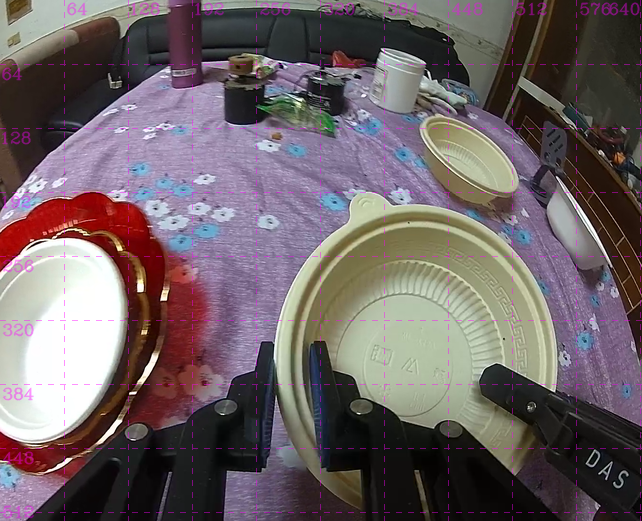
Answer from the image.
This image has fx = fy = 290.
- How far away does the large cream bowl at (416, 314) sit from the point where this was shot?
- 16.1 centimetres
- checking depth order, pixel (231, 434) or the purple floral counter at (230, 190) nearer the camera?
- Pixel (231, 434)
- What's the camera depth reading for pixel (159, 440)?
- 6.2 centimetres
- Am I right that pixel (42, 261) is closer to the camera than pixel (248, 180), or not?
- Yes
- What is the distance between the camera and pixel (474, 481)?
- 5.2 centimetres
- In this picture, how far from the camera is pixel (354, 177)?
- 30.5 centimetres
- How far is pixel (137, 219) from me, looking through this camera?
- 16.6 centimetres
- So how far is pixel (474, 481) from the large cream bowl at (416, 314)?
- 11.3 centimetres
